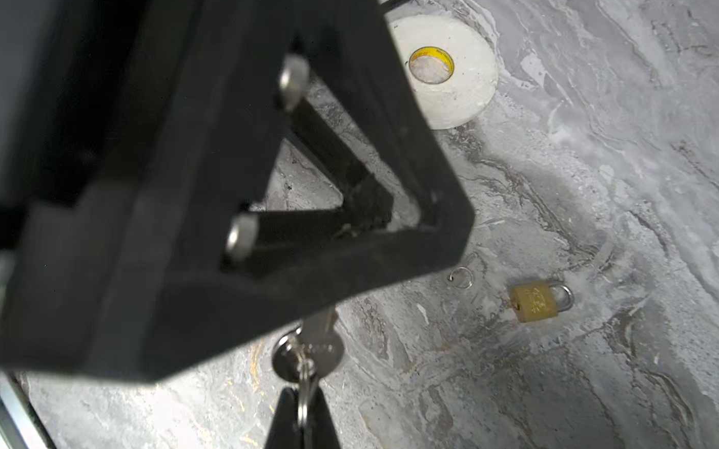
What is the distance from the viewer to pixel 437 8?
36.6 cm

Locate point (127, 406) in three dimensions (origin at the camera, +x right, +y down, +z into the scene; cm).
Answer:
(-16.2, 12.0, 22.0)

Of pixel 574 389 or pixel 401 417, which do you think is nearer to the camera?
pixel 401 417

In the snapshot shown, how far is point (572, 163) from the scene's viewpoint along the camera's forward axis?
325mm

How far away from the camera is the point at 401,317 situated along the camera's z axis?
0.266 metres

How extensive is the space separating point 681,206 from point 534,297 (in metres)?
0.154

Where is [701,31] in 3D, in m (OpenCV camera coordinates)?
(0.324, -0.177, 0.390)

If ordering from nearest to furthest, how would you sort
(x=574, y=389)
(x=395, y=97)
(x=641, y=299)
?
(x=395, y=97), (x=574, y=389), (x=641, y=299)

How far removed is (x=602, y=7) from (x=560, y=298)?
294 millimetres

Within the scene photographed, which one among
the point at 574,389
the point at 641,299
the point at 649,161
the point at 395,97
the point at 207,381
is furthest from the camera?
the point at 649,161

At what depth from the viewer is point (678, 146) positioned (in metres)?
0.343

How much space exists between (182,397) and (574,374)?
0.896ft

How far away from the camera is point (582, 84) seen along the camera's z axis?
13.92 inches

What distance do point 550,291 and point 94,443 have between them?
0.335m

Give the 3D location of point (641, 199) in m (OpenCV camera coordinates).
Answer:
(0.223, -0.020, 0.322)

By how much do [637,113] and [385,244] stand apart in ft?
1.237

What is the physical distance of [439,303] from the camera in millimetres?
273

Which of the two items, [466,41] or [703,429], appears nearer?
[703,429]

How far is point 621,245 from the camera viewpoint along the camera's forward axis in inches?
12.07

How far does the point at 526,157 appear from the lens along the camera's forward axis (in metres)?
0.322

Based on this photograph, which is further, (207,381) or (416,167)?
(207,381)

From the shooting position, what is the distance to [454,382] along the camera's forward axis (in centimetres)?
25.8
